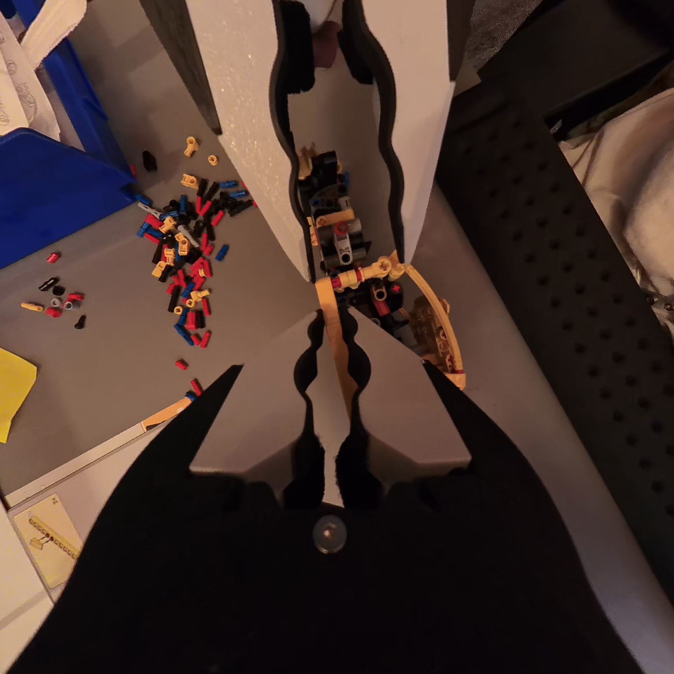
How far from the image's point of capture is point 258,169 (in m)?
0.10

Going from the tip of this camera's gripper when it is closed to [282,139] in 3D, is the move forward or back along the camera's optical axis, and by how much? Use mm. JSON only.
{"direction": "back", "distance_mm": 53}

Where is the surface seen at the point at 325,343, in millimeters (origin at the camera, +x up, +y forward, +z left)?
(-6, 259, 10)

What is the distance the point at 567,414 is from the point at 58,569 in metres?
0.48

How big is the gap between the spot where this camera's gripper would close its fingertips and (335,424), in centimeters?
14.1

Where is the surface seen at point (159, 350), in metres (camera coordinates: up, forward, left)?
(-0.012, 0.261, 0.164)

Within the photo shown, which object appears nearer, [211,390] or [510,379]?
[211,390]

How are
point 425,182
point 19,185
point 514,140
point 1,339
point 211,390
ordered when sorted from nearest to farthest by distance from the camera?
point 211,390
point 425,182
point 19,185
point 514,140
point 1,339

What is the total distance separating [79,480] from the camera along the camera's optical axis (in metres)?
0.26

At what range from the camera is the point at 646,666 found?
0.25 m

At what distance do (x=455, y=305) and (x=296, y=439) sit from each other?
229mm

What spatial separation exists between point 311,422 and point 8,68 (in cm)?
36.0

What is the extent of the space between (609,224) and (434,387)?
296mm

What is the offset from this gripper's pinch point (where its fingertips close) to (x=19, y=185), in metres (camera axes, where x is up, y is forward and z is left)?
(0.089, 0.040, 0.217)

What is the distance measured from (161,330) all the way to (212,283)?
0.06 meters

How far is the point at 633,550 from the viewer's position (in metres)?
0.25

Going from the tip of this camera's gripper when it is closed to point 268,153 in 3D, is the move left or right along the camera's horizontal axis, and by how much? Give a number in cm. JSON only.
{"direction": "left", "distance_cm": 2.5}

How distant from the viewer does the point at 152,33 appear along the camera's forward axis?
26.7cm

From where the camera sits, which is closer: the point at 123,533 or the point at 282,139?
the point at 123,533

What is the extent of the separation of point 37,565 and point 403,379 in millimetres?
386

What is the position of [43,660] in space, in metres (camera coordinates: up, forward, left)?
(-0.045, 0.040, 0.041)

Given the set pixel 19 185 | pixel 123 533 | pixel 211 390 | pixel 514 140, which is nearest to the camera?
pixel 123 533

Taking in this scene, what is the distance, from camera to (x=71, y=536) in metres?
0.26

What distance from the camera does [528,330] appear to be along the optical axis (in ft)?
0.81

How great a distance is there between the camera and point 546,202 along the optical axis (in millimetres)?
239

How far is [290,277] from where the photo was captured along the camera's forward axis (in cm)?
26.1

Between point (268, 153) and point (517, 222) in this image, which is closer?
point (268, 153)
